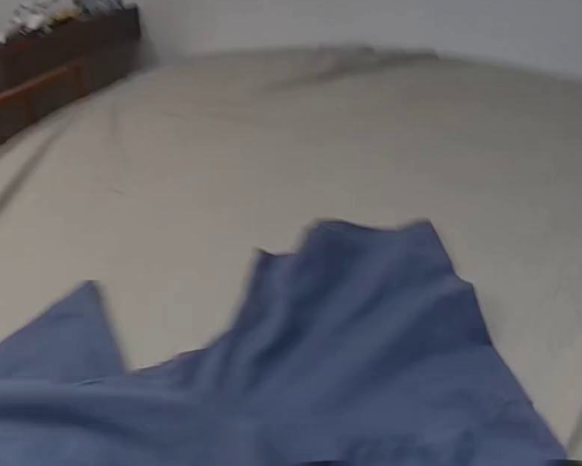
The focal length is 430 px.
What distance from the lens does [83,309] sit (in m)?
0.338

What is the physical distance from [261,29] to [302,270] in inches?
47.58

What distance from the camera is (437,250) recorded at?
0.293 metres

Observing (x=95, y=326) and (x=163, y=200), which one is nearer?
(x=95, y=326)

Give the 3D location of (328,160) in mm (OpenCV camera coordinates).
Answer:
(37, -76, 449)

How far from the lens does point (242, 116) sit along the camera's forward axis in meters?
0.615

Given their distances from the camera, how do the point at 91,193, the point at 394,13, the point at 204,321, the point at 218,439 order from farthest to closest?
the point at 394,13
the point at 91,193
the point at 204,321
the point at 218,439

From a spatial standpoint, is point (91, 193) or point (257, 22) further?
point (257, 22)

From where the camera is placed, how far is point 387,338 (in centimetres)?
24.3

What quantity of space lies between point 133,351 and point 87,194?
30.5 cm

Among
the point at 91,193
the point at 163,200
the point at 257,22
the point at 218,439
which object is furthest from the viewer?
the point at 257,22

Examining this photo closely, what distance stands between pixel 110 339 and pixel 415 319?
0.724 feet

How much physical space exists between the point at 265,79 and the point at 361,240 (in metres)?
0.545

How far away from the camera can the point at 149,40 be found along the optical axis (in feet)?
5.212

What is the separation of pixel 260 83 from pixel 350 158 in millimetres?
375

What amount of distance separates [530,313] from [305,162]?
0.287 meters

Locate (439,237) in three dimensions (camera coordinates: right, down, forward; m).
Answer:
(0.112, 0.003, 0.310)

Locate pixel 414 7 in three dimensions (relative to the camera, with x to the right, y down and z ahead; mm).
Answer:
(275, -603, 1003)

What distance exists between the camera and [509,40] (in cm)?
90.3

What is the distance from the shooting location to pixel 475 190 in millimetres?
353

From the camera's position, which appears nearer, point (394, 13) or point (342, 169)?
point (342, 169)

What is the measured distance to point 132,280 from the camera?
352mm

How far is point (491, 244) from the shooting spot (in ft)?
0.955
